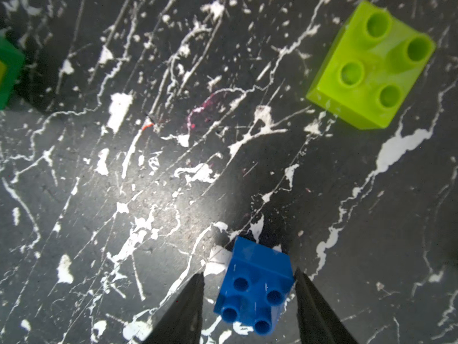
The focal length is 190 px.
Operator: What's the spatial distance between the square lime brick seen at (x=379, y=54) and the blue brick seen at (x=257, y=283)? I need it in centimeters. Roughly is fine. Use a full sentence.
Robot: Going straight from the square lime brick seen at (x=379, y=54) to the blue brick seen at (x=257, y=283) covers 10 cm.
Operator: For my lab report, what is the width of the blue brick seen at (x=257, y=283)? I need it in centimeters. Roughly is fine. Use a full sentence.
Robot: The blue brick seen at (x=257, y=283) is approximately 3 cm in width.
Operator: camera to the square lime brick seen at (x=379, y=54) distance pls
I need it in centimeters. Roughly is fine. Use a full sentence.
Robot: From where the picture was taken, the square lime brick seen at (x=379, y=54) is about 7 cm away.
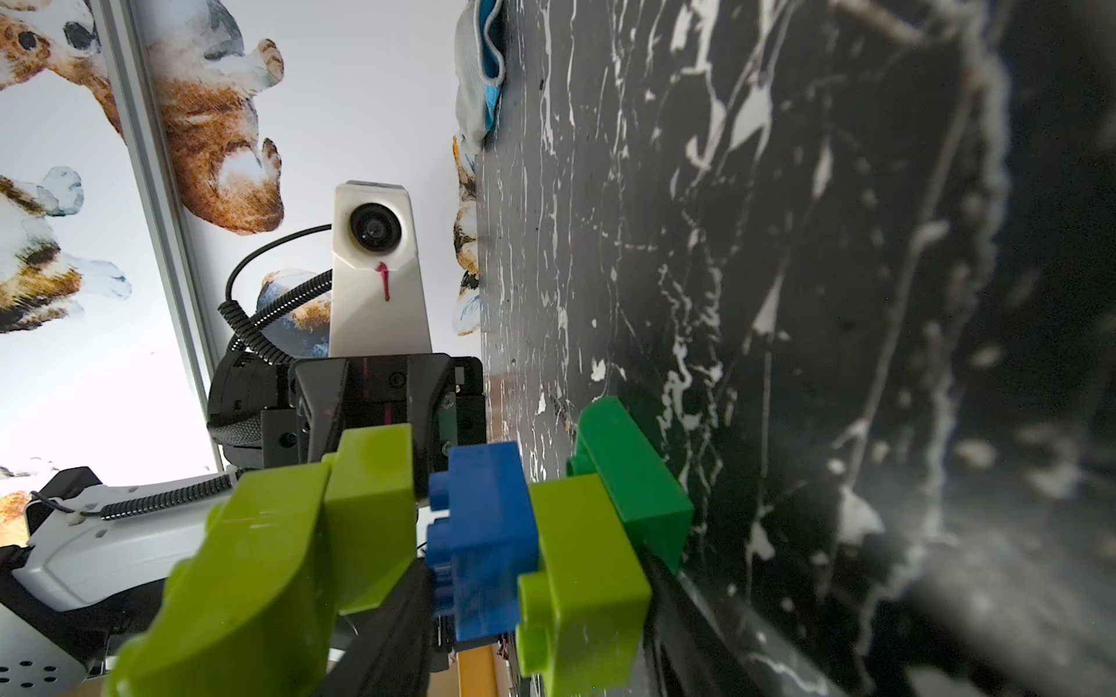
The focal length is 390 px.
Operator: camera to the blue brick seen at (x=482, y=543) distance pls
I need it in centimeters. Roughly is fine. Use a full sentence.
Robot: From where the picture was taken, the blue brick seen at (x=482, y=543) is about 7 cm away.
